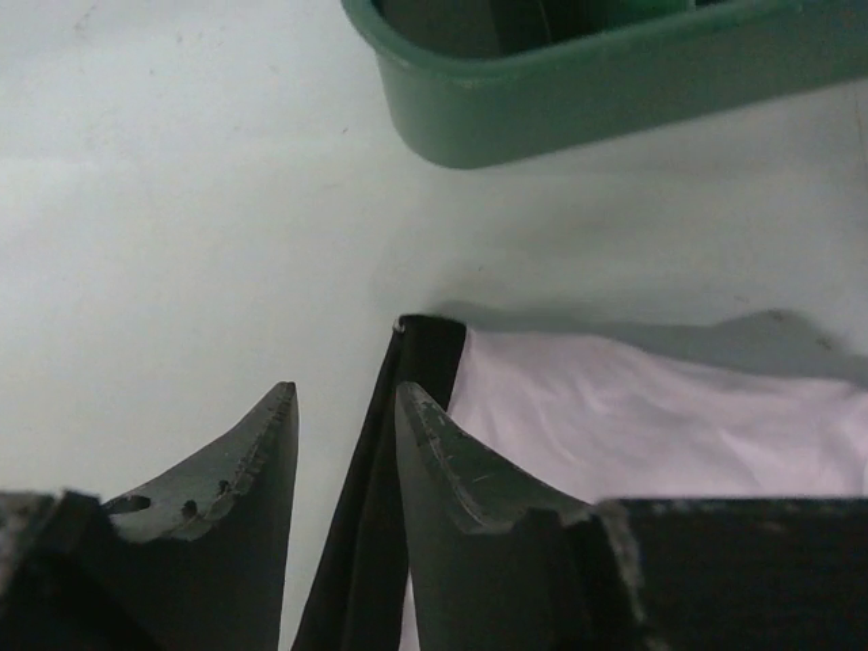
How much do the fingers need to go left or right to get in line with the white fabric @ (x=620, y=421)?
Right 8.5 centimetres.

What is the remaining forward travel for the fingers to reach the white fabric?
1.0 centimetres.

